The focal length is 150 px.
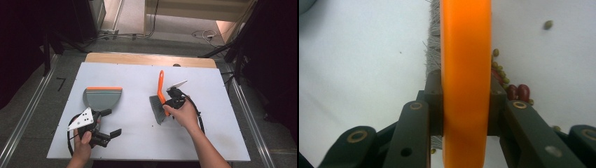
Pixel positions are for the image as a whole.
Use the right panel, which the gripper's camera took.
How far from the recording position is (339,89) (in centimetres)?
18.8

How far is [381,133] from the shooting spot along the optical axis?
0.213 ft

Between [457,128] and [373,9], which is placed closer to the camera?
[457,128]

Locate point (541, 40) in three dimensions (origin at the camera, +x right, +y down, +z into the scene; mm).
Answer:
(63, -29, 100)

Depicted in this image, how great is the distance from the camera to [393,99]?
0.154 meters

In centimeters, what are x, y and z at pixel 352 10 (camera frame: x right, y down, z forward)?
(-10.8, -8.2, 17.0)

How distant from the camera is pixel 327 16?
0.188 m

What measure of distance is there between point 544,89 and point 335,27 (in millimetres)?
230

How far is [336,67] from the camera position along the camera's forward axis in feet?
0.616

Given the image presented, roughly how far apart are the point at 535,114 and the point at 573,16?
0.074 meters

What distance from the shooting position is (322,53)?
19.8 centimetres

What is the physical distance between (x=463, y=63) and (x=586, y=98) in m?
0.086

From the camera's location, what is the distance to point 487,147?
0.119 metres

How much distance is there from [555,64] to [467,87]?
7.1cm

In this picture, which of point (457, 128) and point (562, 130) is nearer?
point (457, 128)

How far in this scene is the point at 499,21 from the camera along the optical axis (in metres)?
0.110

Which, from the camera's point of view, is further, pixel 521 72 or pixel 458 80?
pixel 521 72
